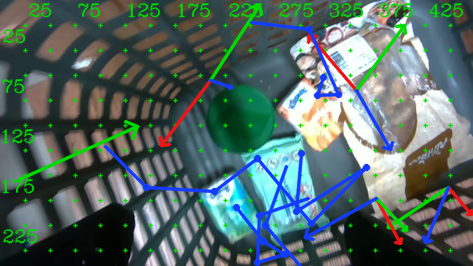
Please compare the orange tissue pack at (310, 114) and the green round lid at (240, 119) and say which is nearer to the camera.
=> green round lid
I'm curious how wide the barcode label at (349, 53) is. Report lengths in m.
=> 0.050
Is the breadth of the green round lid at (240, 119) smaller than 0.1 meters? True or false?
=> True.
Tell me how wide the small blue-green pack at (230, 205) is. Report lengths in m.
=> 0.052
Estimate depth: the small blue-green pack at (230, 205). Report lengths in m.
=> 0.289
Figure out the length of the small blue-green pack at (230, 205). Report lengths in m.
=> 0.076
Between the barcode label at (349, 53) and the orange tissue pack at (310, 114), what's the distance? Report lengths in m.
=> 0.075
